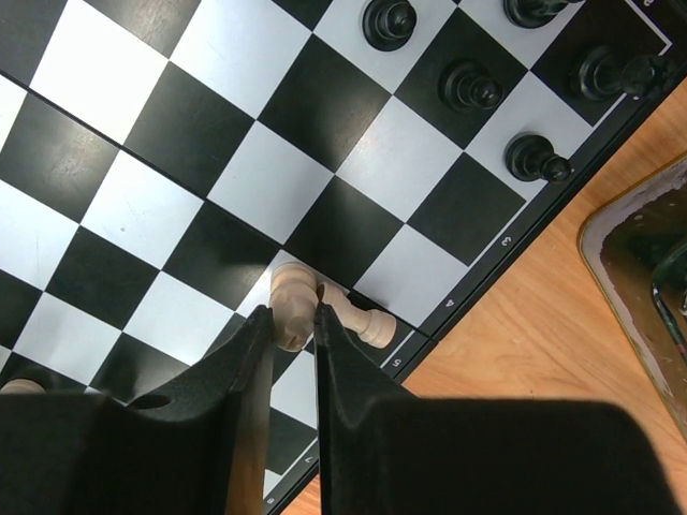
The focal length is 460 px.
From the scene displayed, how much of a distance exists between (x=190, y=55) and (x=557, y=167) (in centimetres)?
11.6

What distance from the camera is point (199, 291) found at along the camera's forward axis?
0.169 metres

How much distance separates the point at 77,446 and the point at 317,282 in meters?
0.142

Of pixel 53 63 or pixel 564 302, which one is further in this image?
pixel 564 302

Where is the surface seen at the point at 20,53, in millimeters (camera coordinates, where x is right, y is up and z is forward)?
(-97, 61, 131)

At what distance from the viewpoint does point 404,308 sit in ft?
0.598

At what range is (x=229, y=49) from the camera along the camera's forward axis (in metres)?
0.138

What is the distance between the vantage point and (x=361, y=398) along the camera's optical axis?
0.248ft

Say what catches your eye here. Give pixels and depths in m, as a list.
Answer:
- board (131, 204): 0.153 m

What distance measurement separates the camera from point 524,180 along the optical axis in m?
0.162

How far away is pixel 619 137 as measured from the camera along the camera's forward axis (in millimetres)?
164

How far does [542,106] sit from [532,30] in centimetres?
2.4

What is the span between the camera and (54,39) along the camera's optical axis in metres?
0.131

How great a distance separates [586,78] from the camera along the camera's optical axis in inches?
5.83

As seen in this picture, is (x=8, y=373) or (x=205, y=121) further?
(x=8, y=373)

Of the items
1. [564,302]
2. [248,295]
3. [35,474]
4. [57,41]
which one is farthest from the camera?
[564,302]

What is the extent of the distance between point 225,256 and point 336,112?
64 millimetres

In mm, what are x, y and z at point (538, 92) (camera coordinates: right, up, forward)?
(63, 54, 154)
